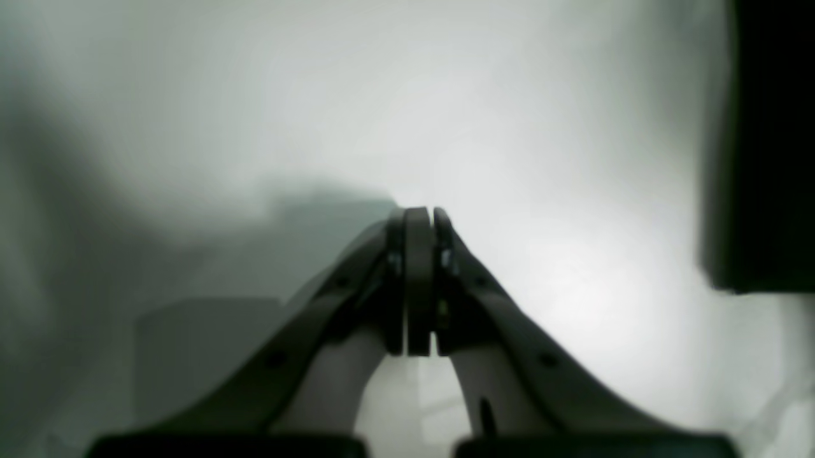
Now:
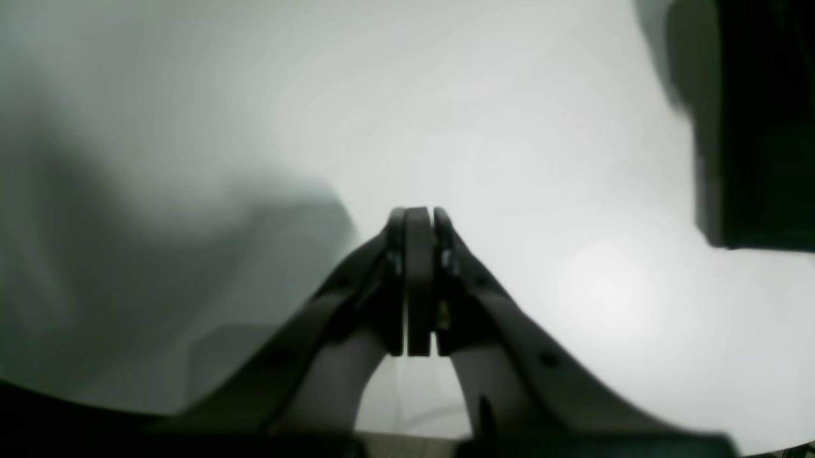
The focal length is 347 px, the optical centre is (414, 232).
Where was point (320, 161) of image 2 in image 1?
[227, 188]
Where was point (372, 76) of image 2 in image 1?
[297, 77]
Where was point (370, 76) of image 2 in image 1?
[295, 77]
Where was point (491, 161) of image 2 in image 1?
[449, 191]
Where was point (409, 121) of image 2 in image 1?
[346, 138]
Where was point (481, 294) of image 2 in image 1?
on the gripper
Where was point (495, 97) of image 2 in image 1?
[455, 109]
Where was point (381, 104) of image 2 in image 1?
[309, 113]
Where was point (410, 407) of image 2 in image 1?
out of view
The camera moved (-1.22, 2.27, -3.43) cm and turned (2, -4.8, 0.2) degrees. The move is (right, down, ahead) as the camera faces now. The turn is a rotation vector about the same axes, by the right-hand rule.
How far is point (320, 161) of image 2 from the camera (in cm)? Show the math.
Same point in image 1: (227, 188)
Lens distortion: small
Without the rotation = (227, 188) rotated by (-2, 4.8, -0.2) degrees = (263, 202)
Shift in x = 263 - 320 = -57 px
Pixels from centre = 263 - 414 = -151 px
Depth = (focal length * move right - pixels from centre * move ahead) / shift = (347 * (-1.22) - (-151) * (-3.43)) / (-57) = (-423.34 - 517.93) / (-57) = -941.27 / (-57) = 16.5 cm
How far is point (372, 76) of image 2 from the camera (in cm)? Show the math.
Same point in image 1: (297, 77)
Lens distortion: small
Without the rotation = (297, 77) rotated by (-2, 4.8, -0.2) degrees = (330, 95)
Shift in x = 330 - 372 = -42 px
Pixels from centre = 330 - 414 = -84 px
Depth = (focal length * move right - pixels from centre * move ahead) / shift = (347 * (-1.22) - (-84) * (-3.43)) / (-42) = (-423.34 - 288.12) / (-42) = -711.46 / (-42) = 16.9 cm
